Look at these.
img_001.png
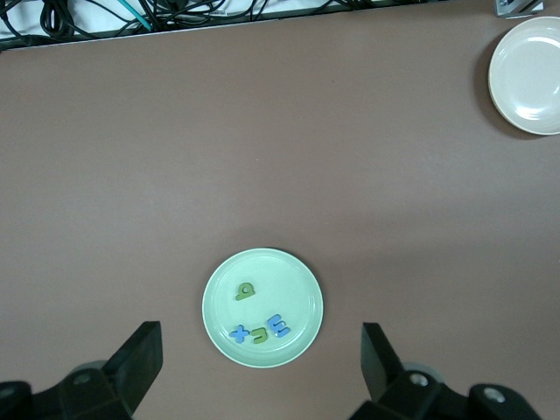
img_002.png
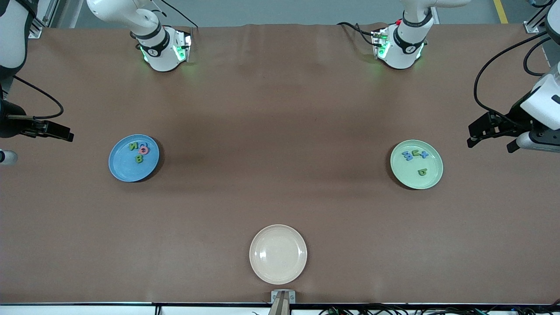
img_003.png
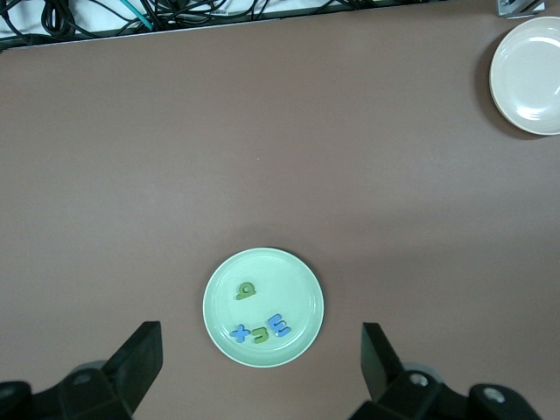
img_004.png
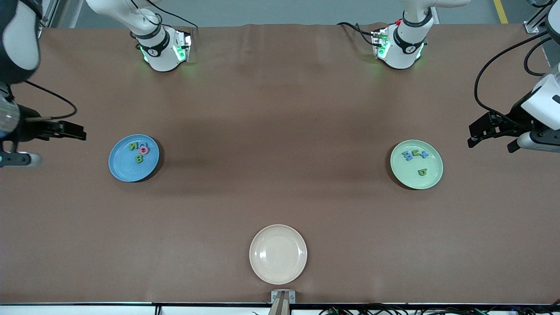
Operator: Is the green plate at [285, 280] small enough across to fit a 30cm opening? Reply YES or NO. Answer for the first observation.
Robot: YES
